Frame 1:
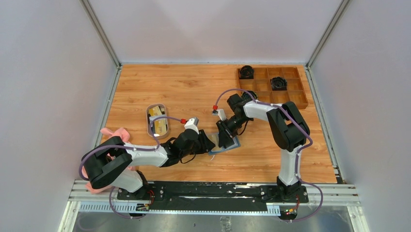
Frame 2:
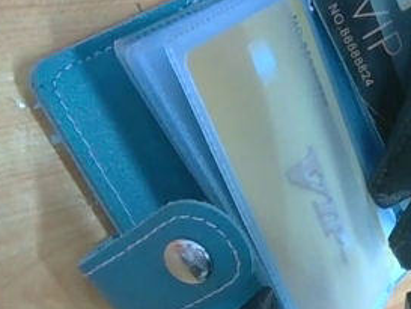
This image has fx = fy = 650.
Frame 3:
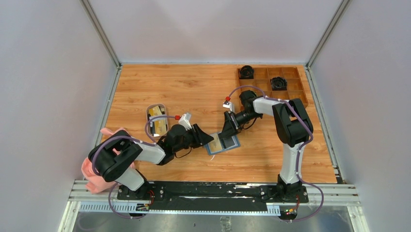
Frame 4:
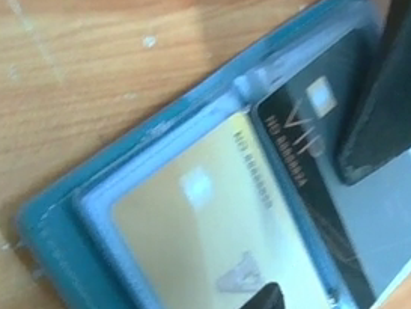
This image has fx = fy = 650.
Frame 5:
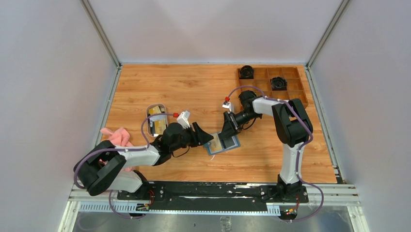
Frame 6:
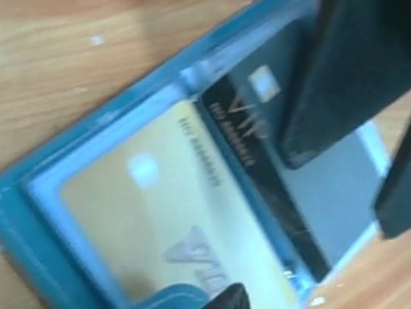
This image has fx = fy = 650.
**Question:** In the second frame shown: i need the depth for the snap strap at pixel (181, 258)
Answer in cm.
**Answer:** 14.3

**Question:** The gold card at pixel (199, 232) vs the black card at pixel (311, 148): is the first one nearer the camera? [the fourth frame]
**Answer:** Yep.

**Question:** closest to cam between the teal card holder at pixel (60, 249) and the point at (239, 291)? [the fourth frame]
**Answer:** teal card holder at pixel (60, 249)

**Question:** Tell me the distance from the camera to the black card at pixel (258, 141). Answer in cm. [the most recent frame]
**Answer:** 23.0

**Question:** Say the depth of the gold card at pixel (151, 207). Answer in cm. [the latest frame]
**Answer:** 20.2

